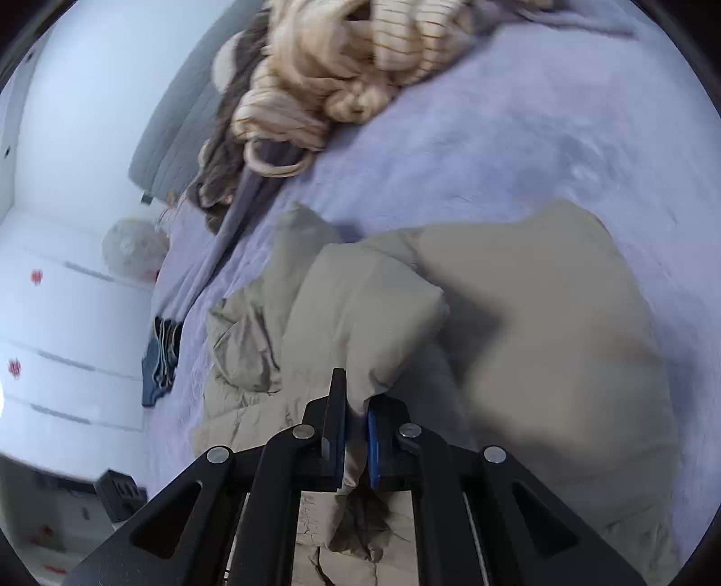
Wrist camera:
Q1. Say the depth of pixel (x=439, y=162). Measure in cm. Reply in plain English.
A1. Roughly 21.3 cm.

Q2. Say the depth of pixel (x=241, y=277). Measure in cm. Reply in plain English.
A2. Roughly 44.2 cm.

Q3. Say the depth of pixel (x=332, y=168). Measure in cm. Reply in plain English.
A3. Roughly 35.5 cm.

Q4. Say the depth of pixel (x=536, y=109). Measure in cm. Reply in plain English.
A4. Roughly 15.1 cm.

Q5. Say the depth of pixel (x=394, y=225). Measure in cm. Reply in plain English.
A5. Roughly 23.2 cm.

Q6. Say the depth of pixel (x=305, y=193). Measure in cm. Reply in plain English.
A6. Roughly 38.5 cm.

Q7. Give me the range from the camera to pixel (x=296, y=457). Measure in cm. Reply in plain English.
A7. I'd estimate 6.7 cm.

